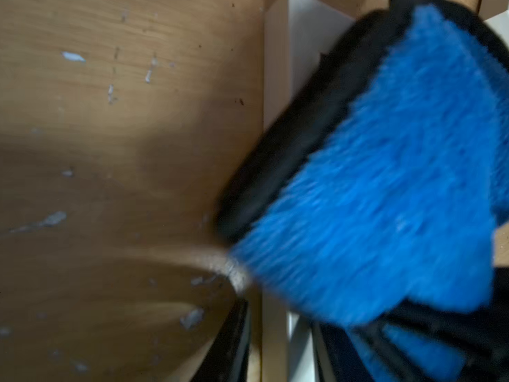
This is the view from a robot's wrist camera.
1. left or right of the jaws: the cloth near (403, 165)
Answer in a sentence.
To center on the cloth near (403, 165), the arm must translate right.
